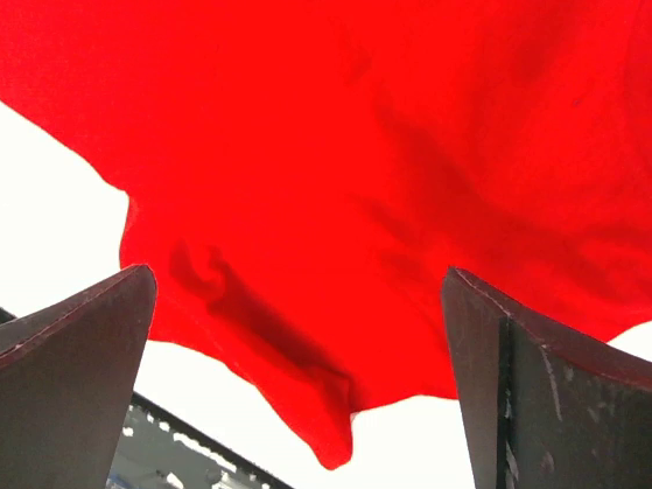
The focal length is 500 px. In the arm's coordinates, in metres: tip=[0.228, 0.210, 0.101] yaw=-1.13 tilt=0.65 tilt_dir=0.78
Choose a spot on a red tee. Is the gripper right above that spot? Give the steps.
Red tee: pixel (369, 113)
Spot straight below the gripper: (344, 210)
Error right in the picture ~ 0.011 m
Error up in the picture ~ 0.044 m
Picture right, in the arm's axes = (cos(yaw), sin(yaw)) = (cos(-1.13), sin(-1.13)) = (0.427, -0.904)
Picture up, in the arm's axes = (-sin(yaw), cos(yaw)) = (0.904, 0.427)
Move = error right * picture right + error up * picture up = 0.011 * (0.427, -0.904) + 0.044 * (0.904, 0.427) = (0.044, 0.009) m
Target = tip + move = (0.228, 0.210) + (0.044, 0.009) = (0.272, 0.219) m
Length of the move = sqrt(0.044**2 + 0.009**2) = 0.045 m
Lined up (within 0.02 m)? 0.045 >= 0.02, so no
